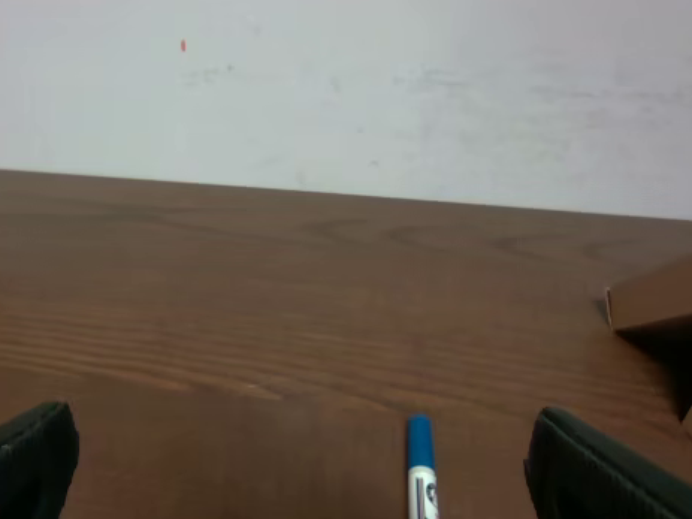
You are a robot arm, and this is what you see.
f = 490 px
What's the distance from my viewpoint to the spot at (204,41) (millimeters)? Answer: 536mm
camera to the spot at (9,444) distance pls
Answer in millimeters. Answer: 71mm
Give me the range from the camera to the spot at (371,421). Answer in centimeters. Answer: 31.5cm
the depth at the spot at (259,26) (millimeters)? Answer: 528mm
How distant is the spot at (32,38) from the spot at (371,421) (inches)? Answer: 22.7in
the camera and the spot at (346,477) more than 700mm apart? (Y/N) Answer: N
